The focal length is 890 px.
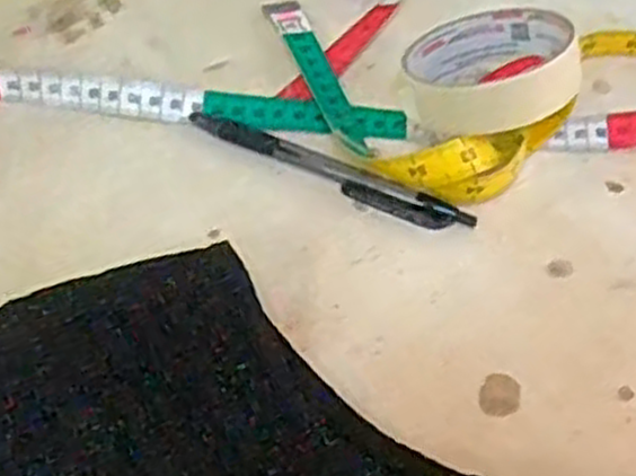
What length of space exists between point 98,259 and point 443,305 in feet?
0.495

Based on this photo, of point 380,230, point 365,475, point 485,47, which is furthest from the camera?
point 485,47

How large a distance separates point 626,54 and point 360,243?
0.183 metres

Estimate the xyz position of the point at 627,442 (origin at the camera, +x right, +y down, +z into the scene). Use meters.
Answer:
(0.123, 0.081, 0.345)

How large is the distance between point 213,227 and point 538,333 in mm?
150

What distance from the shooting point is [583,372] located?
0.364 metres

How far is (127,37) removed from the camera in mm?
468

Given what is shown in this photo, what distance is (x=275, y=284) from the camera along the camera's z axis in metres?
0.382

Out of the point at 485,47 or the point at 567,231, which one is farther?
the point at 485,47

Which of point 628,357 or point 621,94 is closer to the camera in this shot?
point 628,357

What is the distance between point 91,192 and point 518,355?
205 millimetres

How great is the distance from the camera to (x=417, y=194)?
40.0 cm

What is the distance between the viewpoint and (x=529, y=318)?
0.377m

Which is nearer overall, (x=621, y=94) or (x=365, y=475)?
(x=365, y=475)

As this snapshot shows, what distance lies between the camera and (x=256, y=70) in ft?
1.484

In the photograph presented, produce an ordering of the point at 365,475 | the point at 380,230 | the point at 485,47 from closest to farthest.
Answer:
the point at 365,475 → the point at 380,230 → the point at 485,47

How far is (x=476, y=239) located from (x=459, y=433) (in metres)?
0.094

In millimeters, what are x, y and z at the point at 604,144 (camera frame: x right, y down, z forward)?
(140, -45, 425)

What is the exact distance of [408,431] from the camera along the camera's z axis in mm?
343

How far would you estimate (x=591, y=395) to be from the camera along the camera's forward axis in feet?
1.174

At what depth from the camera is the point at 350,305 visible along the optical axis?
1.241ft

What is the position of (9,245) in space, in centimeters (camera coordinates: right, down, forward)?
(-13.4, 0.3, 39.6)

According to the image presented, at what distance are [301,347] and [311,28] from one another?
0.188 m
